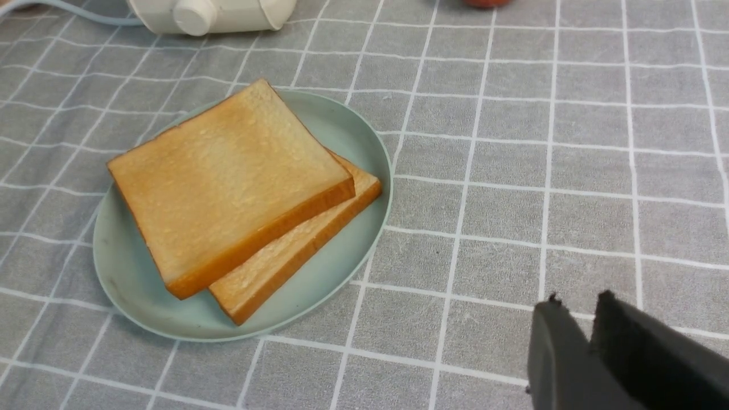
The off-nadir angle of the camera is 37°.
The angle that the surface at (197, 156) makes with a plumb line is 88°.
